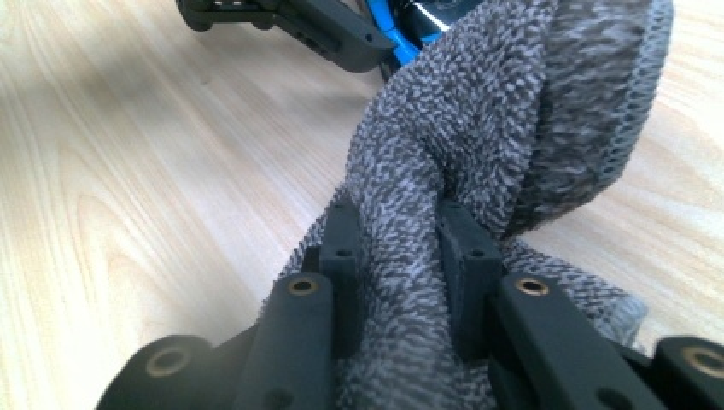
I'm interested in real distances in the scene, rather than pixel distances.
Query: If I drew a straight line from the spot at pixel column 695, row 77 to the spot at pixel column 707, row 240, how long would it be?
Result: ~0.070 m
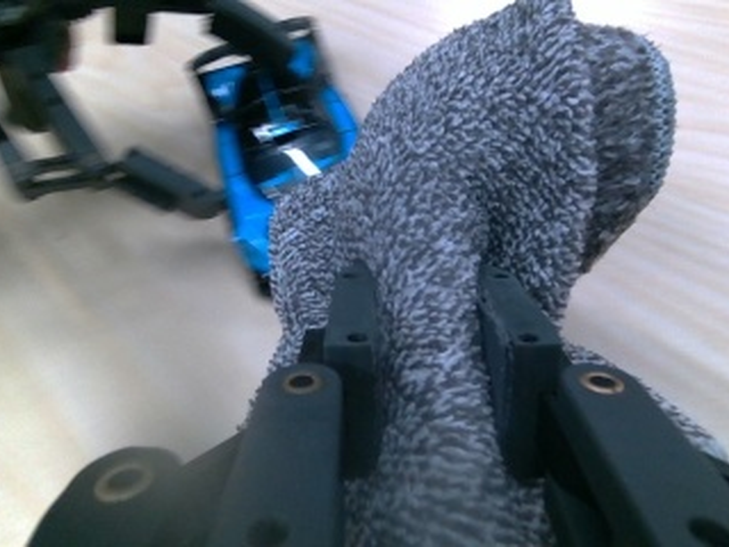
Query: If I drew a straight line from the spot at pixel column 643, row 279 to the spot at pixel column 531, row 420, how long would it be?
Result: ~0.127 m
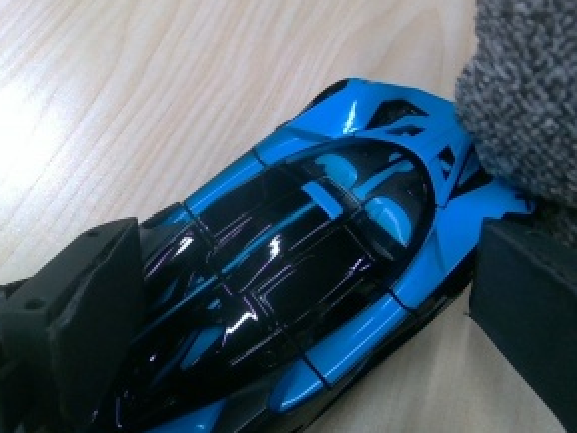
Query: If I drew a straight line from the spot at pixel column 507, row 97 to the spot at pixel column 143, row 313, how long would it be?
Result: ~0.093 m
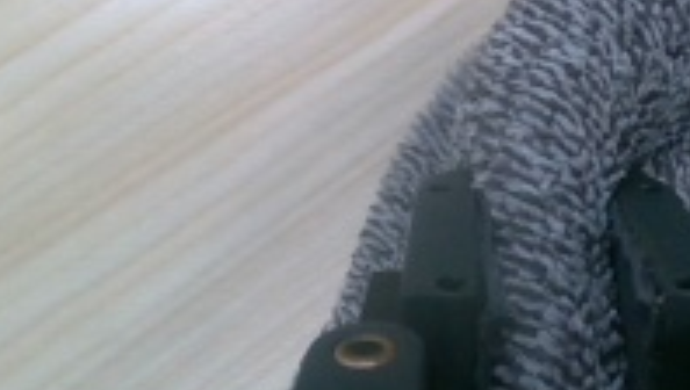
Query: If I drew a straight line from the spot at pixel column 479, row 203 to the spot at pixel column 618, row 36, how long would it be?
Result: ~0.025 m
